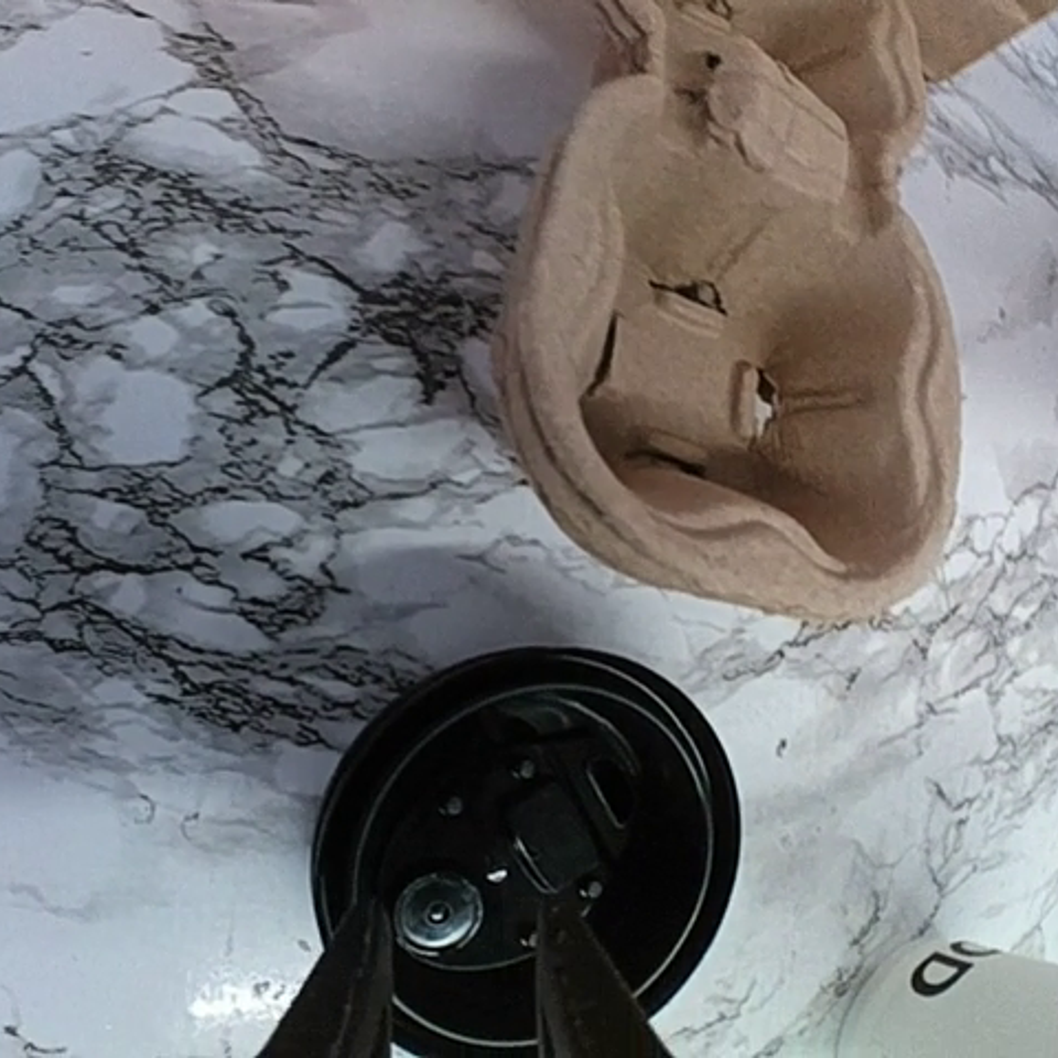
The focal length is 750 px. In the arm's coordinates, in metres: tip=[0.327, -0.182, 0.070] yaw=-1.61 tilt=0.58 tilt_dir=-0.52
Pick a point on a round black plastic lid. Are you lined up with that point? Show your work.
Round black plastic lid: pixel (538, 772)
Where the gripper would land: (398, 838)
Offset right in the image ≈ 0.031 m
Offset up in the image ≈ 0.010 m
Image right, in the arm's axes = (cos(yaw), sin(yaw)) = (cos(-1.61), sin(-1.61)) = (-0.039, -0.999)
Image up, in the arm's axes = (-sin(yaw), cos(yaw)) = (0.999, -0.039)
Move = offset right × image right + offset up × image up = 0.031 × (-0.039, -0.999) + 0.010 × (0.999, -0.039) = (0.009, -0.031) m
Target = tip + move = (0.327, -0.182) + (0.009, -0.031) = (0.336, -0.213) m
Distance to move = √(0.009² + (-0.031)²) = 0.032 m
Lined up (within 0.02 m)? 0.032 ≥ 0.02, so no
